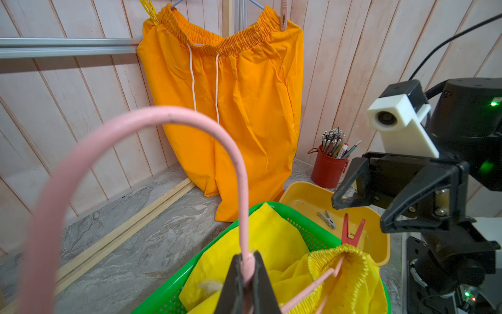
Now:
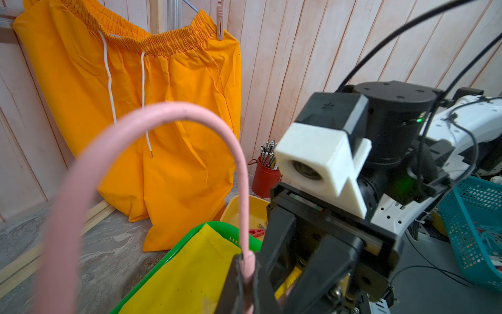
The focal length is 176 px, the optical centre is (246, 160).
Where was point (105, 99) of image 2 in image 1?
[189, 97]
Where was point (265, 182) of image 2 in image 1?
[326, 171]
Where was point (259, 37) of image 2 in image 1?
[324, 17]
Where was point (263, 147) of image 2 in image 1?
[325, 135]
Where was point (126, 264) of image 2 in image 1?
[203, 227]
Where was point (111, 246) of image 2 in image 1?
[193, 213]
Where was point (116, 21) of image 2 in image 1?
[198, 32]
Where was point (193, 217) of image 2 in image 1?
[254, 198]
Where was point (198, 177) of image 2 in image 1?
[260, 163]
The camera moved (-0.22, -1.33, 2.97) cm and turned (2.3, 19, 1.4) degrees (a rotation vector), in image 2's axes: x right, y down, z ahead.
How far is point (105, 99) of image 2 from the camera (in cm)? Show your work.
In image 1: (189, 97)
Lens distortion: small
Without the rotation = (189, 97) rotated by (-2.3, -19, -1.4) degrees = (113, 96)
Parallax in x = 113 − 105 = 8 px, too small to triangulate
Depth ≈ 39.5 cm
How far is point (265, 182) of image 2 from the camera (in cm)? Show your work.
In image 1: (326, 171)
Lens distortion: small
Without the rotation = (326, 171) rotated by (-2.3, -19, -1.4) degrees = (263, 176)
Parallax in y = 176 − 182 = -6 px, too small to triangulate
Depth ≈ 59.9 cm
